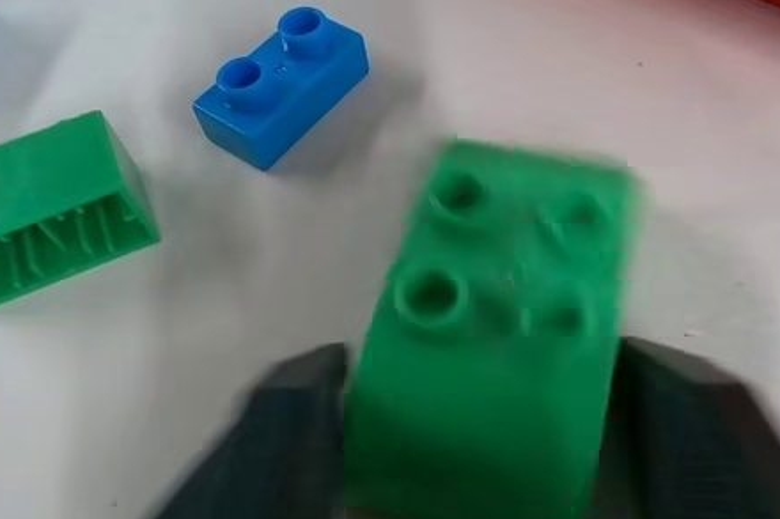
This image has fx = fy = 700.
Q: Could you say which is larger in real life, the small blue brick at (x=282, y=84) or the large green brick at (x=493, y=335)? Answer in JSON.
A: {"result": "large green brick"}
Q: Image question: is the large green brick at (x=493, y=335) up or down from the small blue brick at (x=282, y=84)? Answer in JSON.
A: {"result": "down"}
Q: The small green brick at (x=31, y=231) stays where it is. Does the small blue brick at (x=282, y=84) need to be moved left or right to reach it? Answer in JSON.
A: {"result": "left"}
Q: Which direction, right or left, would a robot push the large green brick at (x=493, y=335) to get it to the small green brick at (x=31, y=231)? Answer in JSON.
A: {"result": "left"}
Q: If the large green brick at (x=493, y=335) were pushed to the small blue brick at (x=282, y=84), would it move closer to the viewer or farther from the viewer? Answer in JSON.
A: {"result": "farther"}
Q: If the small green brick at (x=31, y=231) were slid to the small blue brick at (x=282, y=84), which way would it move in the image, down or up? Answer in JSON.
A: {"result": "up"}
